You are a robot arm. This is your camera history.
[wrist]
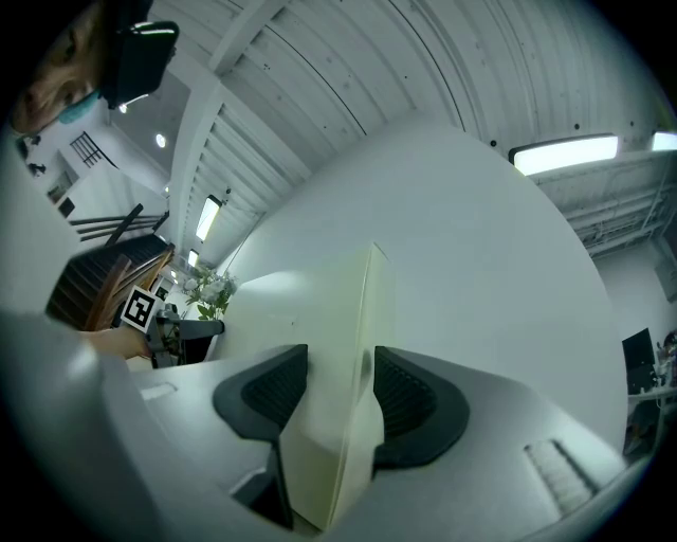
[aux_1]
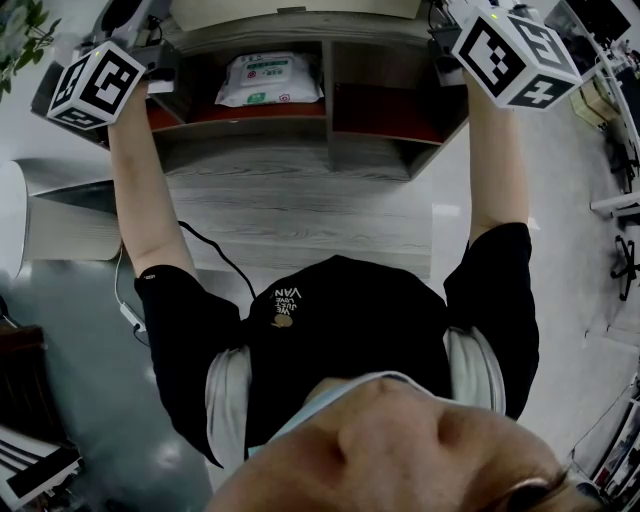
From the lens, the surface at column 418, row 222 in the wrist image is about 0.255m away.
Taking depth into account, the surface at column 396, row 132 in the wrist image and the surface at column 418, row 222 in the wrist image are 0.751m apart.
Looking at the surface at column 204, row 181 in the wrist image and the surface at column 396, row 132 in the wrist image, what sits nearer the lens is the surface at column 396, row 132 in the wrist image.
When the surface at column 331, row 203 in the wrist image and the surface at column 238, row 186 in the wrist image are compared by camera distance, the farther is the surface at column 238, row 186 in the wrist image.
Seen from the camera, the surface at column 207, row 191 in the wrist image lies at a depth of 1.786m.
